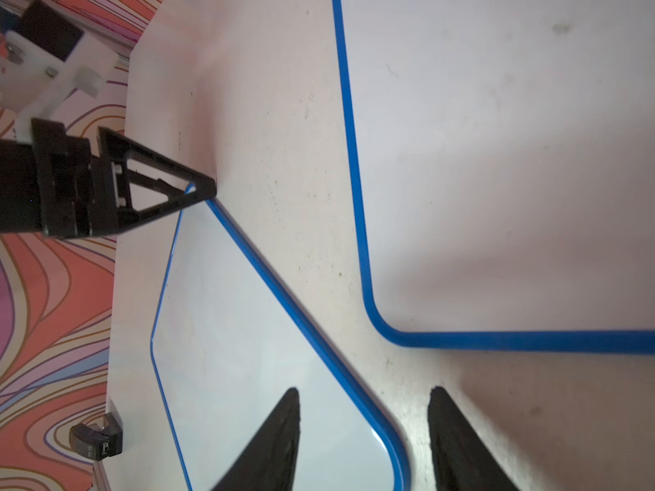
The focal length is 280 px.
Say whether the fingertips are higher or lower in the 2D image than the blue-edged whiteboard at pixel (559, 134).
lower

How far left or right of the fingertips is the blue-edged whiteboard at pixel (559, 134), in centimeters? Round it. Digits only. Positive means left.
-6

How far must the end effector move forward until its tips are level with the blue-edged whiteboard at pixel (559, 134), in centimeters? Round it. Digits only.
3

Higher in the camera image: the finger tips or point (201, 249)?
point (201, 249)

